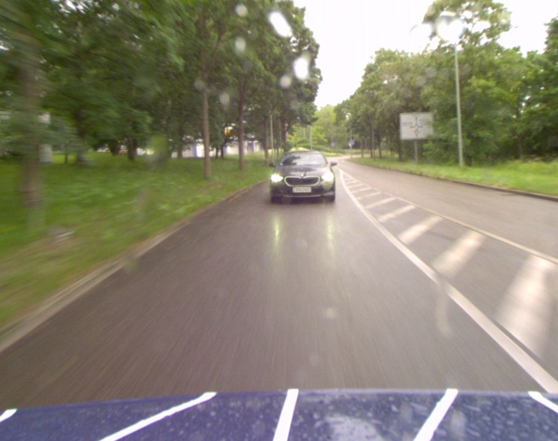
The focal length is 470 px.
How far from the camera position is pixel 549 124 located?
35.5 m

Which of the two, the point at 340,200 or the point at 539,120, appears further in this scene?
the point at 539,120

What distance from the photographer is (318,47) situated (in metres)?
25.2

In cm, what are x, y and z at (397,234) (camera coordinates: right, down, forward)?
(216, 23, 854)

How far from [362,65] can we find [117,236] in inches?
1840

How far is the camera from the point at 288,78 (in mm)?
28013

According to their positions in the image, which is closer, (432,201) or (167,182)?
(432,201)

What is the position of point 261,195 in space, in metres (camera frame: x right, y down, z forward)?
(-0.60, -0.92, 16.81)

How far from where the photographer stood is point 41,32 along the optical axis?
5.96m

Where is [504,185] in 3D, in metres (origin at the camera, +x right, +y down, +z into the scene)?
(7.81, -1.25, 15.97)

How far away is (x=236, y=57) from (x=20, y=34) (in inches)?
493

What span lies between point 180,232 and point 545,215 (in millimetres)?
7740

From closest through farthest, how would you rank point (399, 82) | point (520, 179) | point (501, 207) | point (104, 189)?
point (501, 207) → point (104, 189) → point (520, 179) → point (399, 82)

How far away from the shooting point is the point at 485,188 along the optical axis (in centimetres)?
1652

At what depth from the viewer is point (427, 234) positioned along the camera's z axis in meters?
8.51

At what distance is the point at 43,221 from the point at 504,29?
3058 centimetres

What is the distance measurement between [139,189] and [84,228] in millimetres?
5454

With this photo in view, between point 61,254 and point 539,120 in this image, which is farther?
point 539,120

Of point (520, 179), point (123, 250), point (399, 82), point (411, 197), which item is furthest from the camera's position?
point (399, 82)

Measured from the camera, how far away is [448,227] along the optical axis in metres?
9.08

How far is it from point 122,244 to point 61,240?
874mm

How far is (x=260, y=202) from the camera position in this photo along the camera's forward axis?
14.7m

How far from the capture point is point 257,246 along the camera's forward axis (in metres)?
8.14
